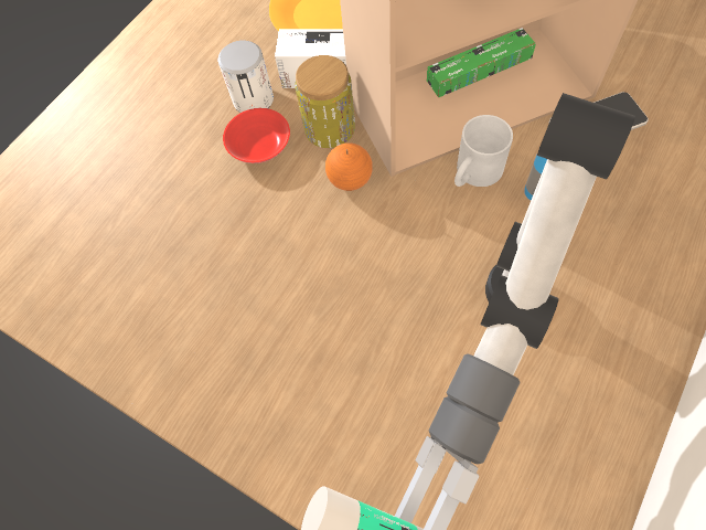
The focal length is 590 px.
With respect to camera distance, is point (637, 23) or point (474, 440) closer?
point (474, 440)

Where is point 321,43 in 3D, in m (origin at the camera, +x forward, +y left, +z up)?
(1.018, 0.054, 0.380)

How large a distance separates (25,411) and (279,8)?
4.187 feet

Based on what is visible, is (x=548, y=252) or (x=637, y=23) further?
(x=637, y=23)

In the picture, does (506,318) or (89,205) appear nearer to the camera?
(506,318)

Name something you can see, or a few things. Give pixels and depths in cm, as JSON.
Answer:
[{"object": "mug", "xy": [483, 140], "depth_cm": 97.4}, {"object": "box", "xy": [480, 62], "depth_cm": 102.4}, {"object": "jar", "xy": [325, 101], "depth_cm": 91.2}, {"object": "can", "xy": [246, 75], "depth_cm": 97.0}]

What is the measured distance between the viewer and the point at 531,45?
1.03m

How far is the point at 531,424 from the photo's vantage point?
31.45 inches

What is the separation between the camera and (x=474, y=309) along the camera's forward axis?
2.870ft

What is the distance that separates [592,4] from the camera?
0.93 meters

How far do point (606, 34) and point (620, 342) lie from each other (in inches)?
18.89

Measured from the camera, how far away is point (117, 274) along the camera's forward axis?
93.8cm

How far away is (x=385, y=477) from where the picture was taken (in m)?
0.78

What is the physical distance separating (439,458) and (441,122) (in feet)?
1.88

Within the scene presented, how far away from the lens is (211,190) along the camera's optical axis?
3.268ft

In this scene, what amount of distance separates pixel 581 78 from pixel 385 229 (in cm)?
44.7

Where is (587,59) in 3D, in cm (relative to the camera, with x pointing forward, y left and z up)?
(99.7, -39.5, 34.6)

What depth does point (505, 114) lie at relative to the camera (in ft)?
3.34
